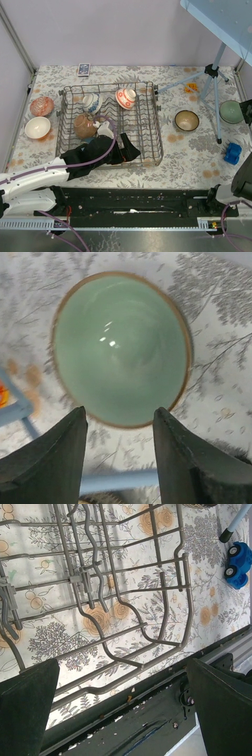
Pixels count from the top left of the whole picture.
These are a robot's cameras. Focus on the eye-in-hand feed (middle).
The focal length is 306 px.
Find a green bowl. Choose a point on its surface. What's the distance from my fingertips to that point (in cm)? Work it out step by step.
Where the fingertips would meet: at (119, 414), depth ≈ 14.9 cm
Green bowl: at (120, 349), depth ≈ 26.7 cm
Ahead = object depth - fingertip depth = 26.7 - 14.9 = 11.8 cm
Right of the fingertips ≈ 0.1 cm
Down from the fingertips ≈ -4.3 cm
Straight-line distance = √(ahead² + right² + down²) = √(11.8² + 0.1² + (-4.3)²) = 12.6 cm
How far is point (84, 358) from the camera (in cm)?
26.4
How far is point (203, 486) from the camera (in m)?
0.061
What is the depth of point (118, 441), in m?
0.346
